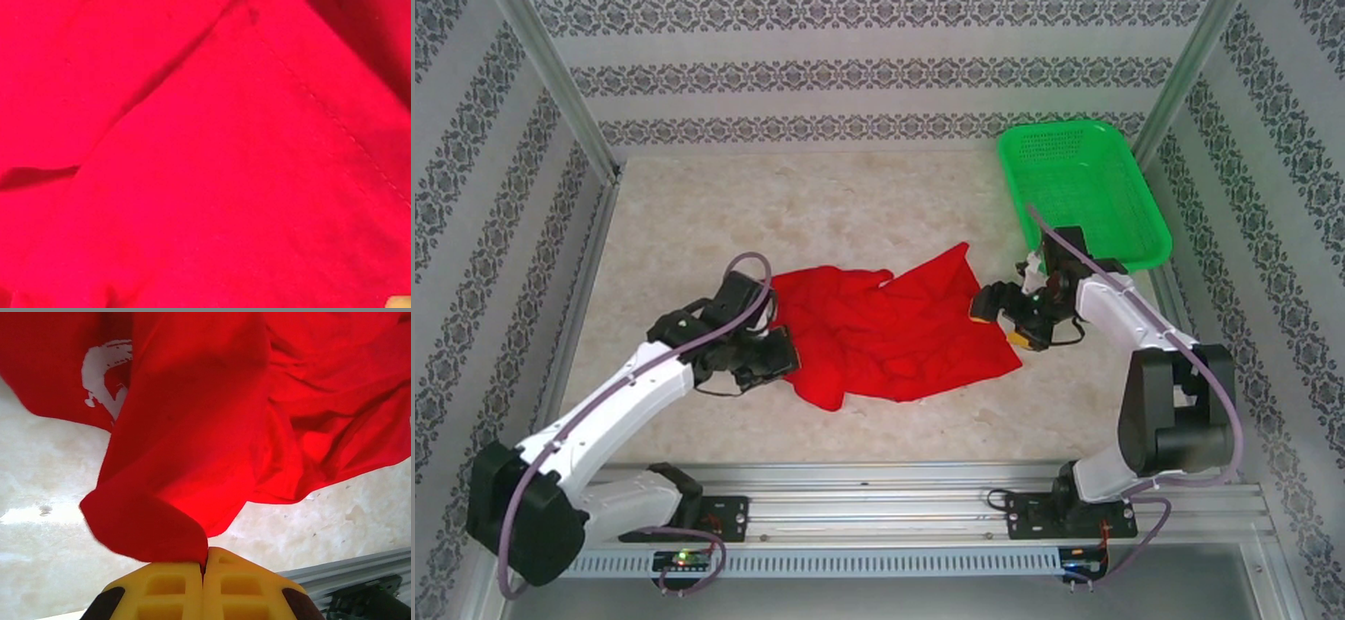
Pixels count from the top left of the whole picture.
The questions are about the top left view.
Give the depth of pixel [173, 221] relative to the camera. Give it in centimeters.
17
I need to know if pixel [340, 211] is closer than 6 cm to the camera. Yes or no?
no
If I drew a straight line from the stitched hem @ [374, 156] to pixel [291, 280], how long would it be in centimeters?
4
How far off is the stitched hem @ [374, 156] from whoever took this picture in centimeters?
13
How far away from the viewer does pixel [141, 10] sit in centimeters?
16
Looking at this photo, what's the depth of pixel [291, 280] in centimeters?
15
